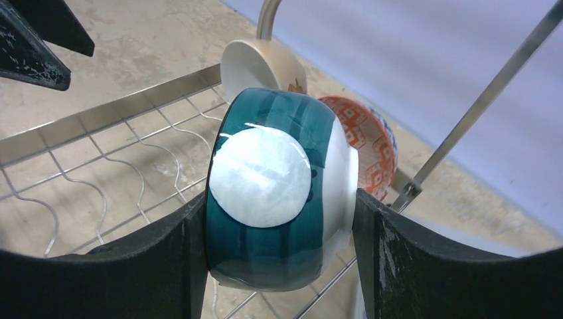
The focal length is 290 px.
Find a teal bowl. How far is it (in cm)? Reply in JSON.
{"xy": [272, 219], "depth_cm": 11.5}
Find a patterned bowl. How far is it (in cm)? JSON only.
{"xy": [368, 143], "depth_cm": 30.4}
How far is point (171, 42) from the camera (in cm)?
50.7
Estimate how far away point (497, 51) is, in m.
0.358
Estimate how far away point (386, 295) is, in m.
0.095
